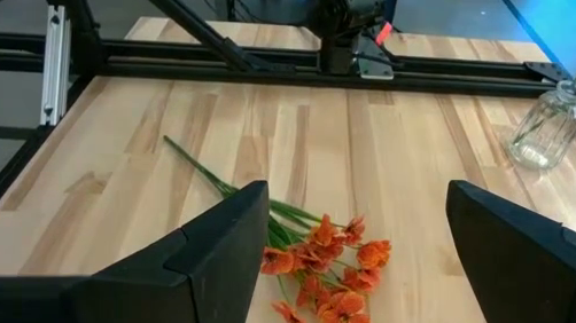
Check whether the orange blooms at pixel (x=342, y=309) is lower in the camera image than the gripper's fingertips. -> Yes.
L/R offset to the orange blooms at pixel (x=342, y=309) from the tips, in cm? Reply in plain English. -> Should be 0.2 cm to the left.
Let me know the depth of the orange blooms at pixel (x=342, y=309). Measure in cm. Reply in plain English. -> I'd estimate 29.6 cm.
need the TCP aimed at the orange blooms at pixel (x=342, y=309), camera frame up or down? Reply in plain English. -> The gripper should go down.
